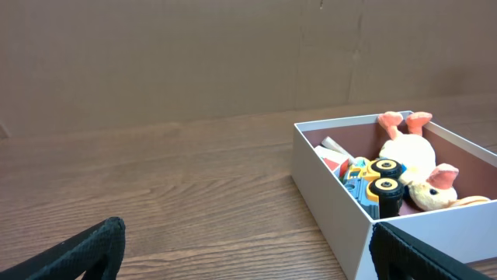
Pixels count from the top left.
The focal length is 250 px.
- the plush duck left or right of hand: right
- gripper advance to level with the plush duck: 18.6 centimeters
